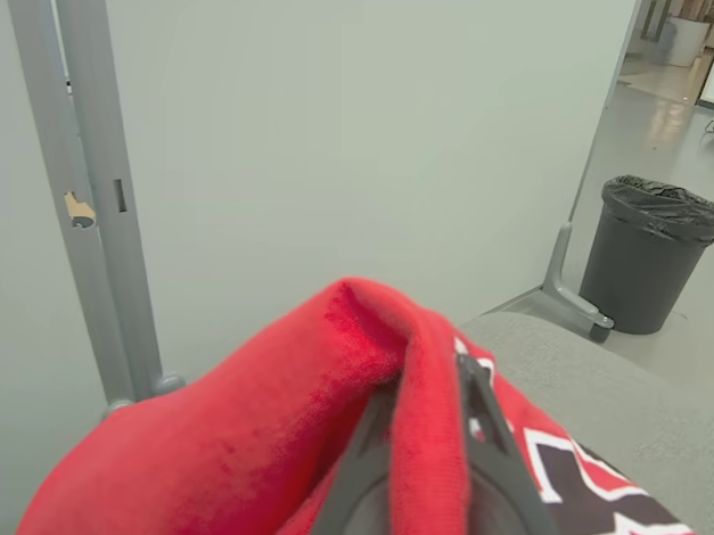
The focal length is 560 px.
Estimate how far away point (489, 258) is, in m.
1.16
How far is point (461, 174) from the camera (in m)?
0.95
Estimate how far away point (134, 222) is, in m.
0.58
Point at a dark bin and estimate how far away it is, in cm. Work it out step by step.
Position in the image: (659, 225)
Endpoints: (609, 316), (674, 185)
Span in the image = sqrt((674 - 609)**2 + (316 - 185)**2) = 146 px
Actual span ~ 35.0 cm
Distance = focal length * actual span / span in the image = 560 * 35.0 / 146 = 134.2 cm
